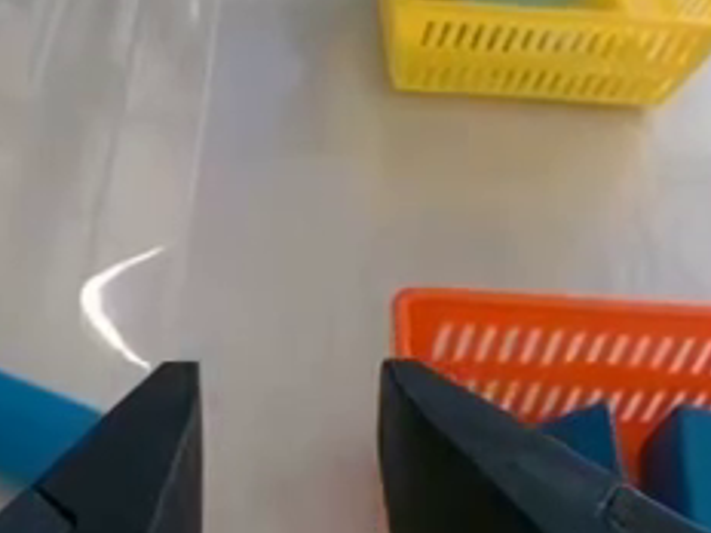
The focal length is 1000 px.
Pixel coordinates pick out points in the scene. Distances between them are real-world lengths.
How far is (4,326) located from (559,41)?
253 mm

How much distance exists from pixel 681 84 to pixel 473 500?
40.6 centimetres

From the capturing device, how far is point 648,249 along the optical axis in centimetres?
41.4

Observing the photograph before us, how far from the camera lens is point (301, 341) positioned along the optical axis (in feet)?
1.162

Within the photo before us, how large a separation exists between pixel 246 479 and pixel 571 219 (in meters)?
0.180

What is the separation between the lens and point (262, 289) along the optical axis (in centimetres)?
36.6

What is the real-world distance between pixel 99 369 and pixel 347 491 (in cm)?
9.2

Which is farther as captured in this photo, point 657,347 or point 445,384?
point 657,347

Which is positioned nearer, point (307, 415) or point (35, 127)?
point (307, 415)

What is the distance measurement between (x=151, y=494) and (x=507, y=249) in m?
0.336

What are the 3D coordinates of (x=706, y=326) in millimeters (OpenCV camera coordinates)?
(106, 18, 323)

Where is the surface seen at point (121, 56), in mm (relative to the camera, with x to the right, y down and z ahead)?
(-105, -94, 433)

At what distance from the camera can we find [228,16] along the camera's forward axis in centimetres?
46.4

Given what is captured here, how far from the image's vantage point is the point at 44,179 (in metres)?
0.380

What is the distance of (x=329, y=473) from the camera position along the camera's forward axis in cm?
32.4

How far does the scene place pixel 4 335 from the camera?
33.2cm

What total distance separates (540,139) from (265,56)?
0.415 ft

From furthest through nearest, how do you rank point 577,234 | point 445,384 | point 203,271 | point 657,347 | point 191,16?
point 191,16
point 577,234
point 203,271
point 657,347
point 445,384

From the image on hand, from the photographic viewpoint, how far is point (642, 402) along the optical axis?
1.121 feet

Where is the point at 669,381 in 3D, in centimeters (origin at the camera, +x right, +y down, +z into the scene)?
(9.9, 3.6, 33.6)

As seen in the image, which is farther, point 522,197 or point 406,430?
point 522,197

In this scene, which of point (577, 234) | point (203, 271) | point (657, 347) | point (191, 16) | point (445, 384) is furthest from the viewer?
point (191, 16)

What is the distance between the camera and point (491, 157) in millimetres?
433
